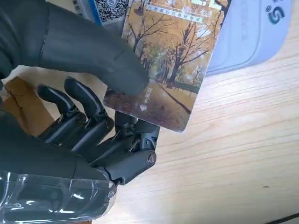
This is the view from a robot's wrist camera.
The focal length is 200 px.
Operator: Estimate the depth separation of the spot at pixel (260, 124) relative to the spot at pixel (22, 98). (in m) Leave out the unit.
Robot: 0.033
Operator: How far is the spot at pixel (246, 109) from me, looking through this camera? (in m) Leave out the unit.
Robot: 0.190
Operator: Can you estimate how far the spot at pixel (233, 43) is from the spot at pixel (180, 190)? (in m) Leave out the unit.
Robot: 0.198
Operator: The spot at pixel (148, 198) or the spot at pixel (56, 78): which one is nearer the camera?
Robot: spot at pixel (56, 78)
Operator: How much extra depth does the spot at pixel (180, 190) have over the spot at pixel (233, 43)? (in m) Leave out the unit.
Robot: 0.126
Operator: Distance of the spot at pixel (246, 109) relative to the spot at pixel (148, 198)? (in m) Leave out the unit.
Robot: 0.181
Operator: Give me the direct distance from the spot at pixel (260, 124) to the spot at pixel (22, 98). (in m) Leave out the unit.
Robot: 0.219
